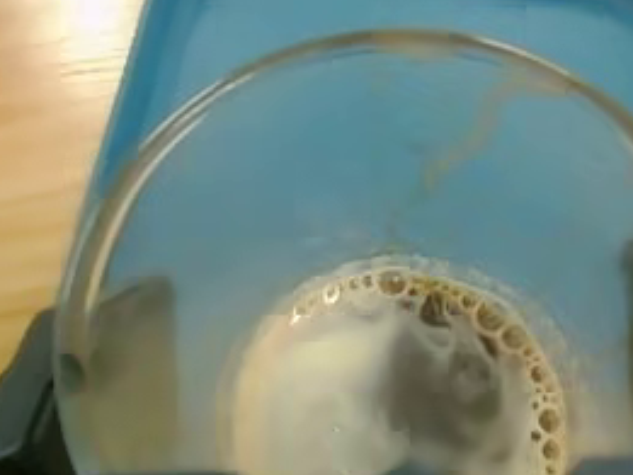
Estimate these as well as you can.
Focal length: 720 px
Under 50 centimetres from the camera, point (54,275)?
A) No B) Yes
B)
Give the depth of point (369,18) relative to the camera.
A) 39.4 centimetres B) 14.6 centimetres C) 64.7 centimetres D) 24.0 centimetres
D)
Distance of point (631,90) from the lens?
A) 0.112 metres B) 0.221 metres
B)
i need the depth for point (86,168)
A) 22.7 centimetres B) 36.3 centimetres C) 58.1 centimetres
A)
